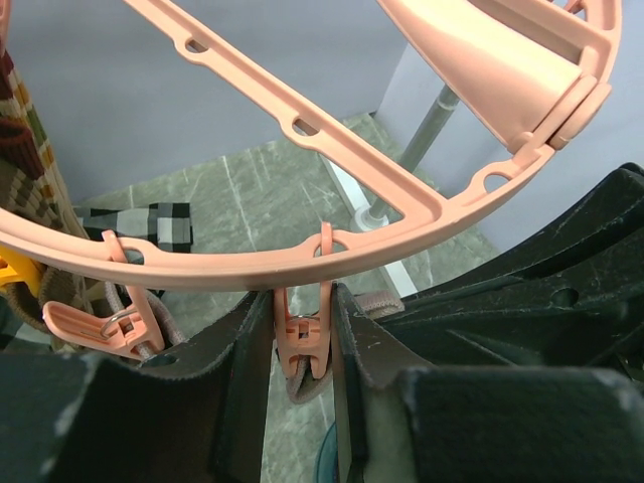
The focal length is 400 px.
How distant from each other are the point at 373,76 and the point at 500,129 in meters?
0.643

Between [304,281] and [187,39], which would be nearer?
[304,281]

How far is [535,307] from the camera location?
14.2 centimetres

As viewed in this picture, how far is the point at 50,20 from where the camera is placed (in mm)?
361

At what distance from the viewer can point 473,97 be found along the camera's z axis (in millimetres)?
146

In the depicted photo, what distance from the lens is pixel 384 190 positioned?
0.449 ft

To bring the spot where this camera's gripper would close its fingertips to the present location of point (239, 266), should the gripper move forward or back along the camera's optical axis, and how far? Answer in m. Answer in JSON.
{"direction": "back", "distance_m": 0.035}

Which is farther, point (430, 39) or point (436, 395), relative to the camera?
point (430, 39)

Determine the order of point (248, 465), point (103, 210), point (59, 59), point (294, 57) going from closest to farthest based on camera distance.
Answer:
1. point (248, 465)
2. point (59, 59)
3. point (103, 210)
4. point (294, 57)

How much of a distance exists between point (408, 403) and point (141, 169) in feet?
1.945

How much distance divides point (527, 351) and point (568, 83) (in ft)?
0.327

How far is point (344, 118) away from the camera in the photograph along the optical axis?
2.532 feet

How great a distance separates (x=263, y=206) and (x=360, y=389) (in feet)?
1.818

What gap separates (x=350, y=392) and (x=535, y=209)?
66.1cm

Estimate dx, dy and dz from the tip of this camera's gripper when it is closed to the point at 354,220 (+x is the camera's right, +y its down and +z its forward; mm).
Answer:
(58, -53, 456)

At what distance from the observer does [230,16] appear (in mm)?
466

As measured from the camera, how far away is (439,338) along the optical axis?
159 mm

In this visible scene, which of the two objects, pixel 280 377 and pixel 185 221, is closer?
pixel 280 377

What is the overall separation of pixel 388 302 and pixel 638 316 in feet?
0.282

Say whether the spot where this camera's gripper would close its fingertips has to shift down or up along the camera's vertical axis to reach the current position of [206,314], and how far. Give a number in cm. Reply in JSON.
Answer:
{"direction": "down", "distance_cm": 7.1}

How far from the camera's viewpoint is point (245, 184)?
0.619 metres

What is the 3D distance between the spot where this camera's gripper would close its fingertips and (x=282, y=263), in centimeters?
3.5

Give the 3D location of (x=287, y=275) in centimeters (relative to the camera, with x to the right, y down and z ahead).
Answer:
(-1.0, 0.9, 11.8)

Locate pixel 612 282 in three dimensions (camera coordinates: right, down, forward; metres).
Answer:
(0.098, 0.013, 0.131)

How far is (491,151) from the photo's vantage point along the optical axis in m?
0.660

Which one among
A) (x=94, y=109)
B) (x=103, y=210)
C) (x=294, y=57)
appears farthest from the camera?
(x=294, y=57)

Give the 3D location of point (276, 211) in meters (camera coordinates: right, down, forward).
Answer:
(-0.068, -0.050, 0.607)
